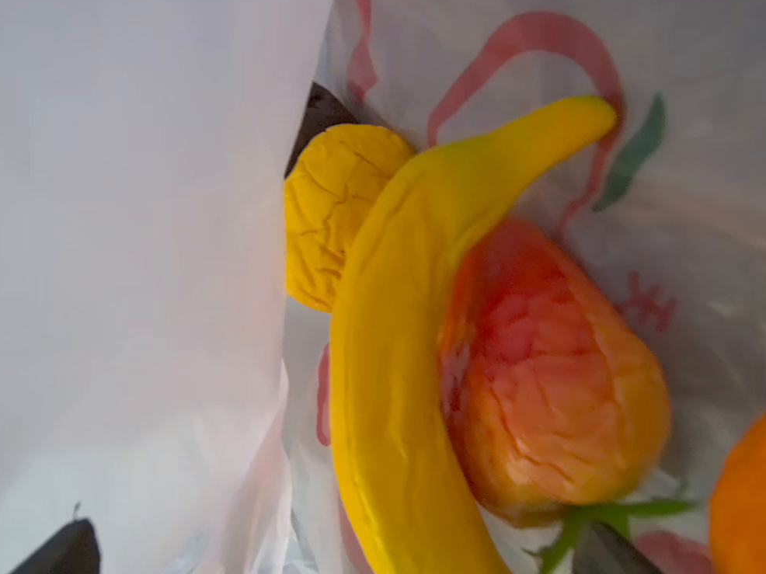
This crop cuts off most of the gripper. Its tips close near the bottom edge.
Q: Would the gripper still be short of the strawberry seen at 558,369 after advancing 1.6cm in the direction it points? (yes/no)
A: yes
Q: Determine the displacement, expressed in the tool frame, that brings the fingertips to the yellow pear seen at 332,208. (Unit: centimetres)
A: left by 0.1; up by 2.6; forward by 9.3
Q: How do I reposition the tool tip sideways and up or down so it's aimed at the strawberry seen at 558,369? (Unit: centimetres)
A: right by 4.7; up by 1.9
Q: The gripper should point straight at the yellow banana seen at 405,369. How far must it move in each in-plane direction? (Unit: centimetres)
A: right by 1.5; up by 1.8
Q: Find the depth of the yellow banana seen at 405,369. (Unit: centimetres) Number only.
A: 11.2
